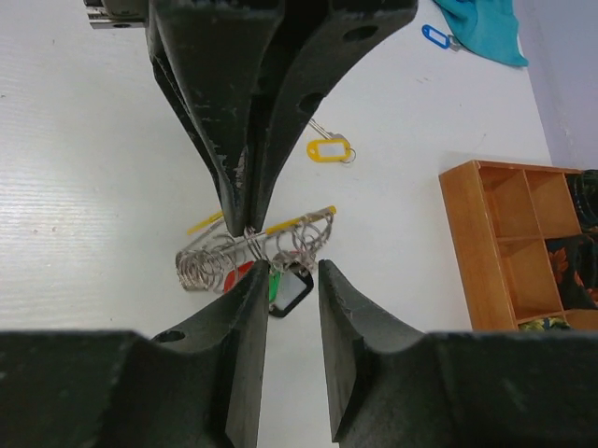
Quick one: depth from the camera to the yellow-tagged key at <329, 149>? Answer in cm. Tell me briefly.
36.1 centimeters from the camera.
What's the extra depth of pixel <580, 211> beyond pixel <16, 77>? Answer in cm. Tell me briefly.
By about 19.2 centimeters.
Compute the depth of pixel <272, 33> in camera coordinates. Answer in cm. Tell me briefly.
Close to 6.9 centimeters.
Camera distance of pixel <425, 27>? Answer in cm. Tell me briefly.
Looks like 48.5 centimeters.
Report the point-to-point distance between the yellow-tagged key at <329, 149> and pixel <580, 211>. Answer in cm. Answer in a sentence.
My estimate is 33.7 centimeters.
